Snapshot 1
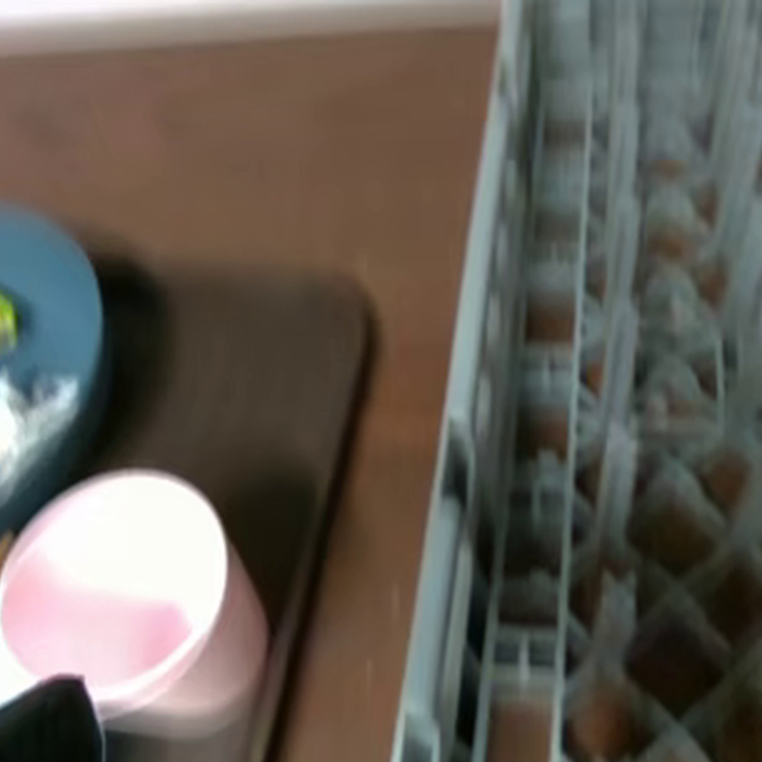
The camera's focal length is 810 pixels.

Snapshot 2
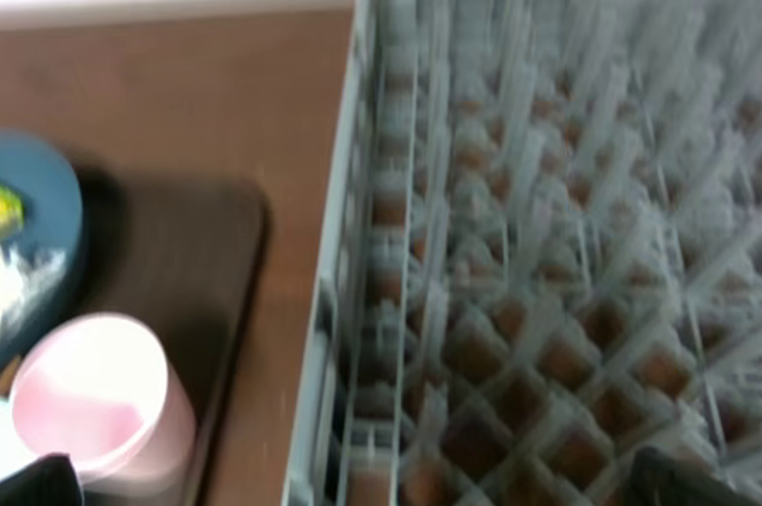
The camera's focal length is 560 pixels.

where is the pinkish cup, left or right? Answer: left
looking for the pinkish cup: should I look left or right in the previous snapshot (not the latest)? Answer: left
